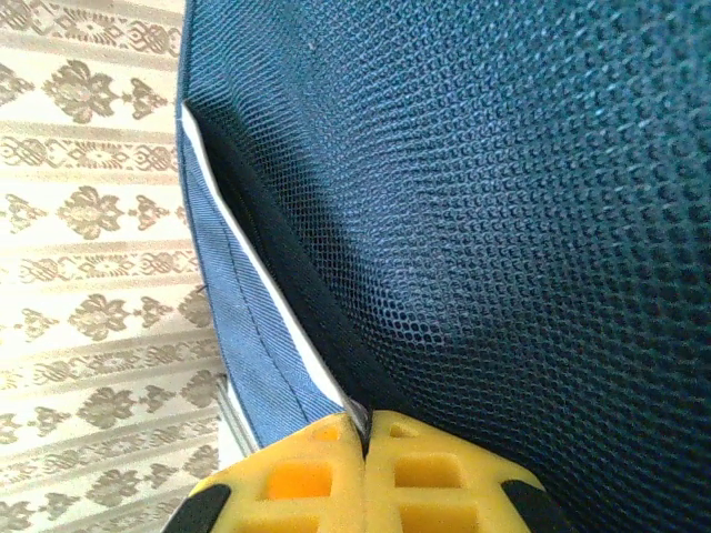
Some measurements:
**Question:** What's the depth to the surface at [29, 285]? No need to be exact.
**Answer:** 525 mm.

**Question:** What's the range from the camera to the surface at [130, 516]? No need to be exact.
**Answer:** 683 mm.

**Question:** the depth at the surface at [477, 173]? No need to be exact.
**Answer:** 77 mm.

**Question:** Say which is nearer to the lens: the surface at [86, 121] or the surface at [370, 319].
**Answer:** The surface at [370, 319].

